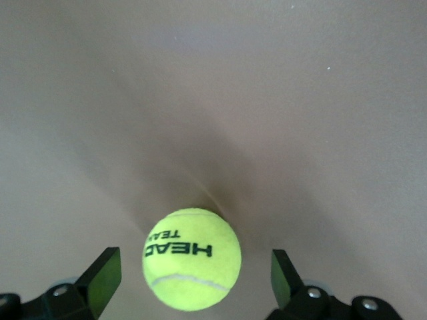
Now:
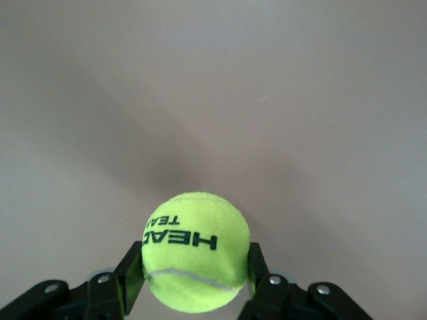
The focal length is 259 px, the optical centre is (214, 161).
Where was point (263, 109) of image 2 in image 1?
[310, 91]
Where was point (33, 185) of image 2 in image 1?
[42, 158]
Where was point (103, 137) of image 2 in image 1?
[123, 110]
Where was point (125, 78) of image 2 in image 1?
[153, 44]
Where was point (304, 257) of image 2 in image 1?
[334, 260]
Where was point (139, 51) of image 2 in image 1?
[172, 13]
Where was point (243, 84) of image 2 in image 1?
[290, 61]
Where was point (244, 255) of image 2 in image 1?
moved
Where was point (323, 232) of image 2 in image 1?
[360, 234]
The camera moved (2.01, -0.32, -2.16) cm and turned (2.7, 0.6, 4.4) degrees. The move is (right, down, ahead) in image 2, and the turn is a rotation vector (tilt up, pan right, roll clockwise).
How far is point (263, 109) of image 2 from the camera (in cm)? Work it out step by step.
Match in image 1: (310, 91)
Lens distortion: small
Without the rotation = (310, 91) rotated by (-2.7, -0.6, -4.4) degrees = (301, 97)
Disparity in x = 301 − 263 = 38 px
Pixels from centre = 301 − 214 = 87 px
Depth = (focal length × move right − pixels from centre × move ahead) / disparity = (259 × 2.01 − 87 × (-2.16)) / 38 = (520.59 − (-187.92)) / 38 = 708.51 / 38 = 18.6 cm
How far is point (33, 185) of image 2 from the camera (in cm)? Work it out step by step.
Match in image 1: (42, 158)
Lens distortion: small
Without the rotation = (42, 158) rotated by (-2.7, -0.6, -4.4) degrees = (39, 184)
Disparity in x = 39 − 33 = 6 px, too small to triangulate
Depth ≈ 23.5 cm
